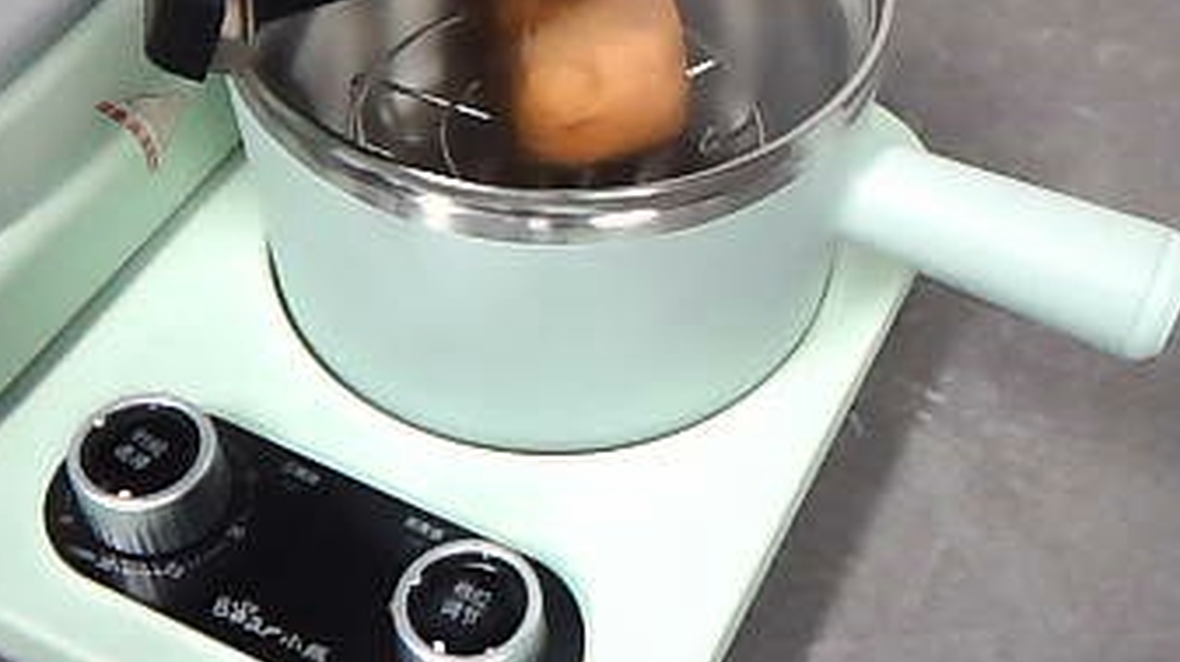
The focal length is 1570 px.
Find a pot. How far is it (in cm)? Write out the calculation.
Location: (523, 309)
Edges: (446, 434), (892, 23)
Apparent size = √((892 - 446)² + (434 - 23)²) = 606 px
Real size ≈ 14.4 cm
Depth = focal length · real size / apparent size = 1570 · 14.4 / 606 = 37.3 cm
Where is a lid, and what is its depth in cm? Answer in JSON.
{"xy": [376, 85], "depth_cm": 41.5}
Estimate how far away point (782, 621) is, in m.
0.429
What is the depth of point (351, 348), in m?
0.384
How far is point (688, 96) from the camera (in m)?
0.398
